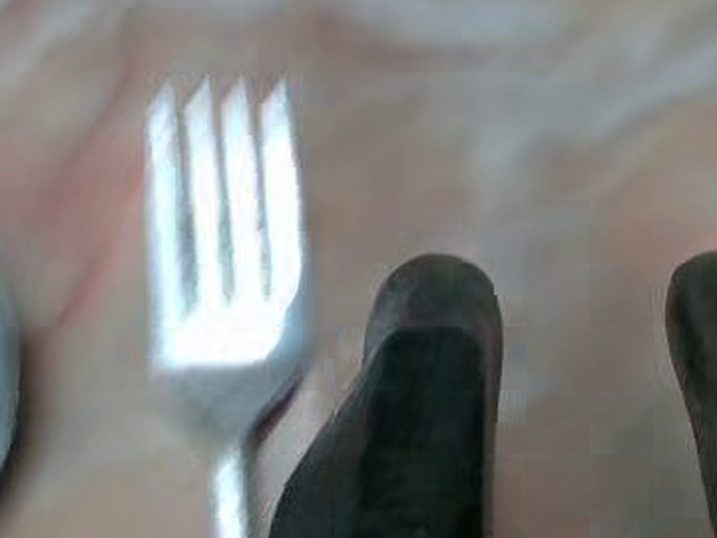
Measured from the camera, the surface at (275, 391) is 12 cm away.
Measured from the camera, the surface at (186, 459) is 12 cm away.
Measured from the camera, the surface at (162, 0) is 17 cm away.
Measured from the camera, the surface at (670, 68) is 17 cm away.
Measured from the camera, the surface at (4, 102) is 16 cm away.
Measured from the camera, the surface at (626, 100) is 16 cm away.
